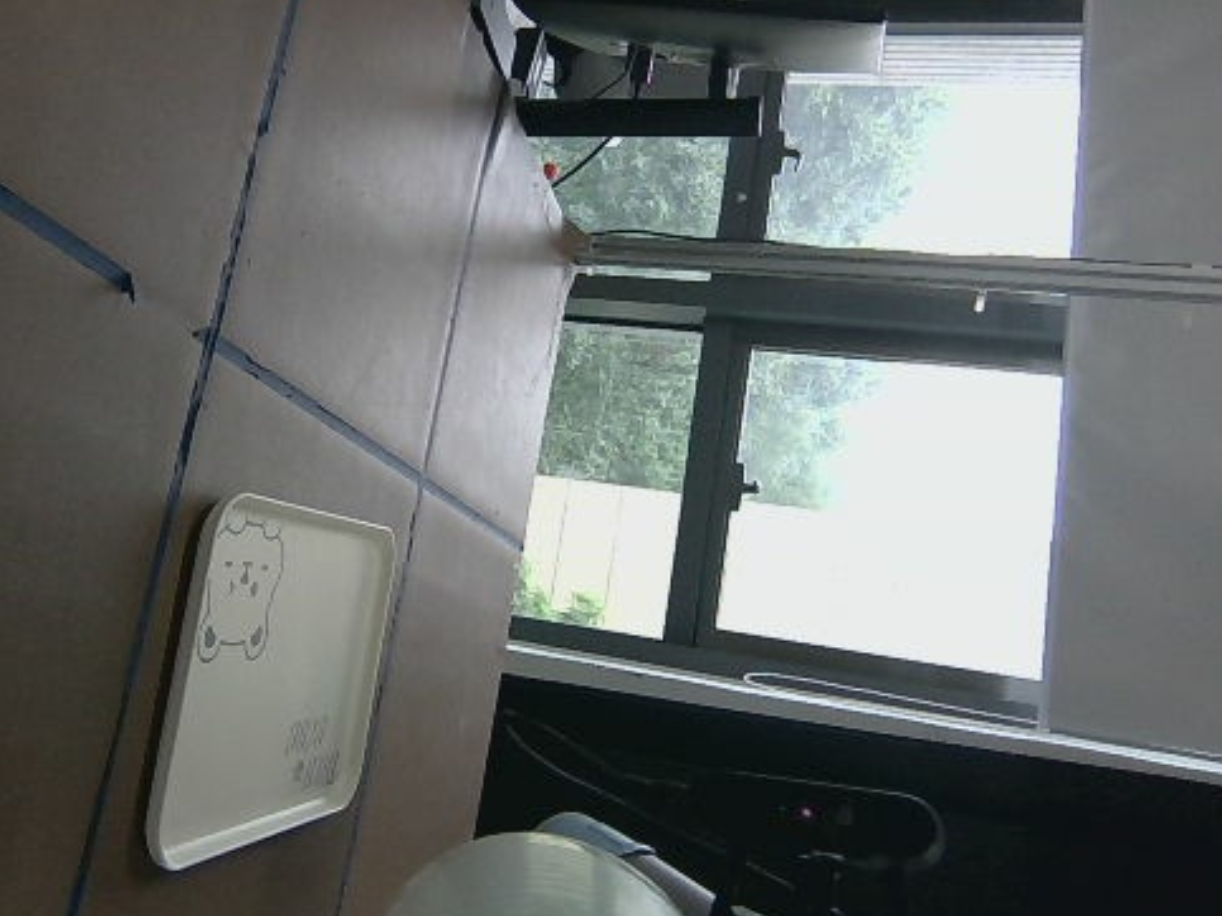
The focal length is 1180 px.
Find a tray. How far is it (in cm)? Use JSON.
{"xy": [266, 730], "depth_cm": 80.0}
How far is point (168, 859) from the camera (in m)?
0.681
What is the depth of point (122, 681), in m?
0.628
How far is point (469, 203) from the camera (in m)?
1.099
